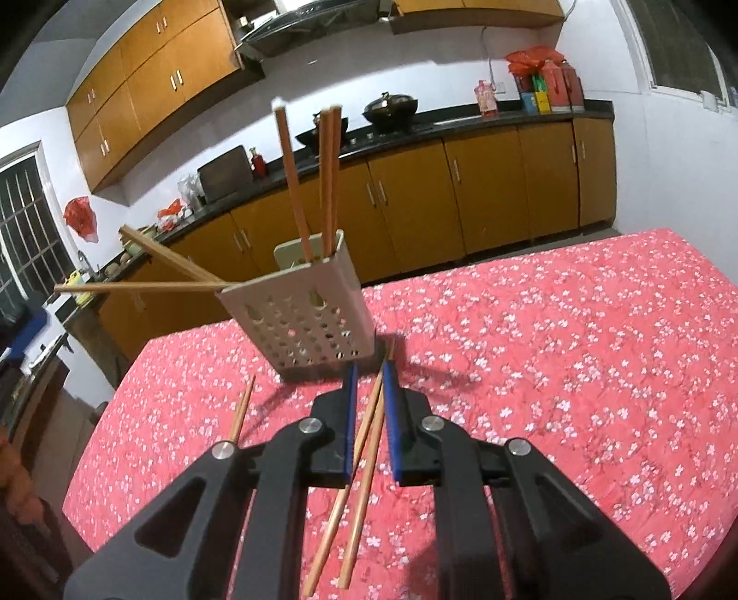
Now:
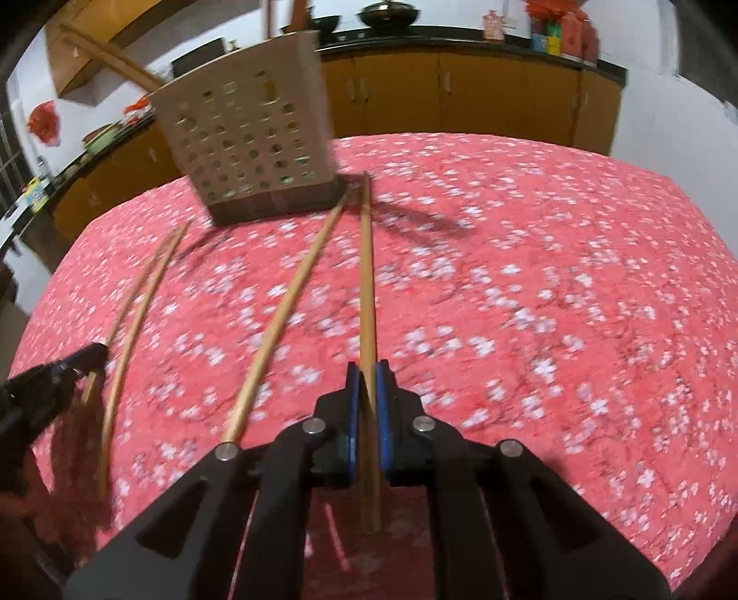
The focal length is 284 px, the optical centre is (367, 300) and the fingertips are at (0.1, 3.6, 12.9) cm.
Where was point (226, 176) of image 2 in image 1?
[290, 351]
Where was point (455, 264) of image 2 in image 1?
[465, 416]
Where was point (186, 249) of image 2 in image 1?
[263, 401]
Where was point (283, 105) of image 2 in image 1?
[331, 308]
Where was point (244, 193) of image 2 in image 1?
[306, 362]
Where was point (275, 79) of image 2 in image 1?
[321, 291]
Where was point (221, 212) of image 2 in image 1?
[289, 373]
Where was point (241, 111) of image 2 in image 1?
[298, 312]
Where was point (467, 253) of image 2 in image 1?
[475, 405]
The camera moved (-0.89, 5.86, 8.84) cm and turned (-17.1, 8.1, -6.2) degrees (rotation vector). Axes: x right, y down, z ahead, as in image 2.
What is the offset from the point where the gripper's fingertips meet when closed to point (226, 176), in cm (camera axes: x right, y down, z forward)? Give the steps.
Same point in image 1: (290, 351)
Lens distortion: too large to triangulate
Estimated depth ≈ 19.5 cm
Right of the camera ≈ -11.6 cm
Down from the camera ≈ -10.2 cm
From the fingertips = (right, down, depth) - fingertips = (-11.6, -10.2, 19.5) - (0.1, 3.6, 12.9) = (-11.7, -13.8, 6.6) cm
Would the fingertips close on that exact spot? no
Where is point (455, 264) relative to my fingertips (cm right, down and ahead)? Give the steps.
Same point in image 1: (465, 416)
Lens distortion: too large to triangulate
Estimated depth ≈ 16.8 cm
Right of the camera ≈ 5.4 cm
Down from the camera ≈ -2.2 cm
From the fingertips = (right, down, depth) - fingertips = (5.4, -2.2, 16.8) - (0.1, 3.6, 12.9) = (5.3, -5.8, 3.9) cm
Would the fingertips close on that exact spot? no
